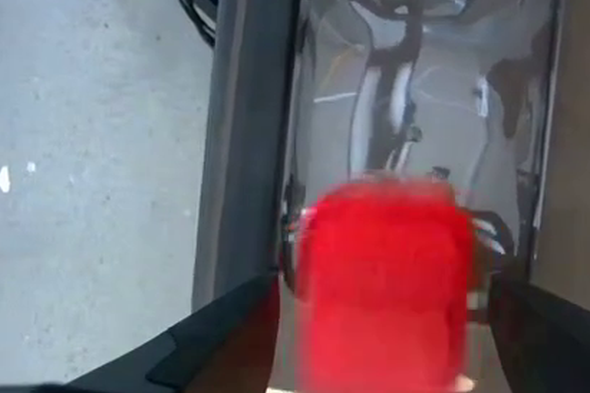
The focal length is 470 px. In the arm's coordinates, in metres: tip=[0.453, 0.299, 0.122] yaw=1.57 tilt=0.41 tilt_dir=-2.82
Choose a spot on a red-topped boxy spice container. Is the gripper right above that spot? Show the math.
Red-topped boxy spice container: pixel (386, 296)
Where the gripper would land: (391, 283)
Gap right in the picture ~ -0.002 m
Gap up in the picture ~ -0.004 m
Picture right, in the arm's axes = (cos(yaw), sin(yaw)) = (cos(1.57), sin(1.57)) = (0.001, 1.000)
Picture up, in the arm's axes = (-sin(yaw), cos(yaw)) = (-1.000, 0.001)
Move = gap right * picture right + gap up * picture up = -0.002 * (0.001, 1.000) + (-0.004) * (-1.000, 0.001) = (0.004, -0.002) m
Target = tip + move = (0.453, 0.299) + (0.004, -0.002) = (0.457, 0.297) m
Distance to move = sqrt(0.004**2 + (-0.002)**2) = 0.004 m
Lined up (within 0.02 m)? 0.004 < 0.02, so yes
